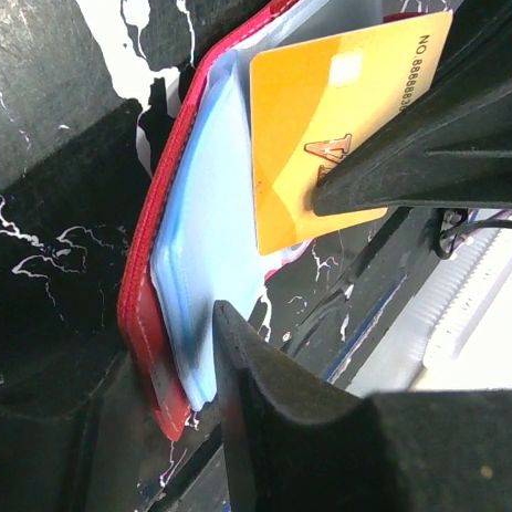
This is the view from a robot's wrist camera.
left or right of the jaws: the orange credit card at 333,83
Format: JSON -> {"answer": "right"}
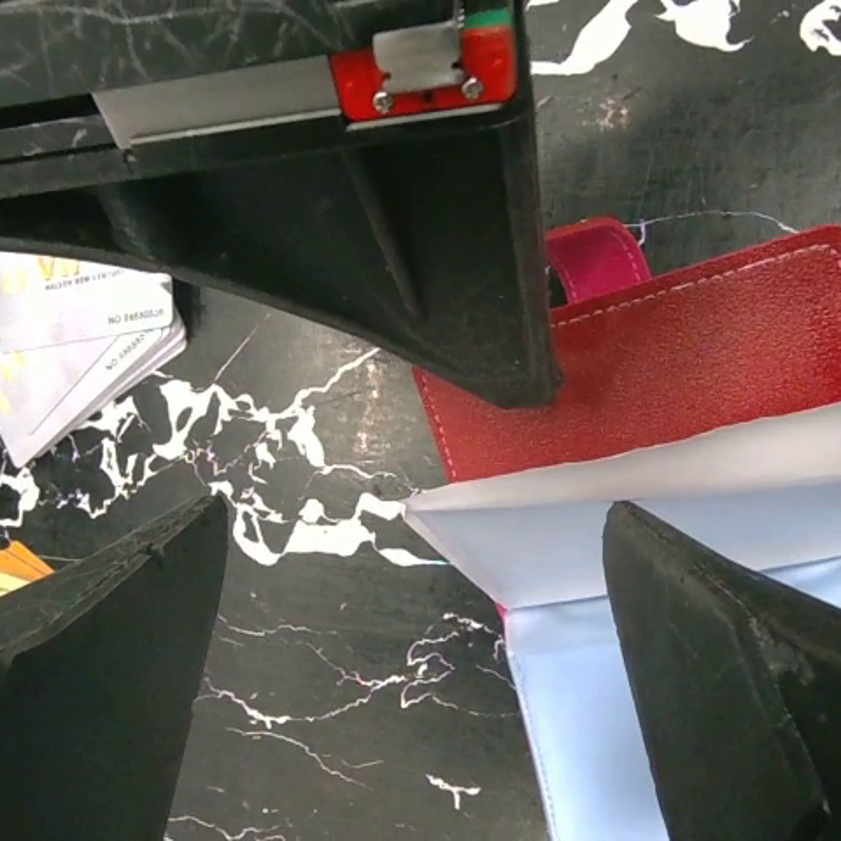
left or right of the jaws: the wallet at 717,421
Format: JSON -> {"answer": "right"}
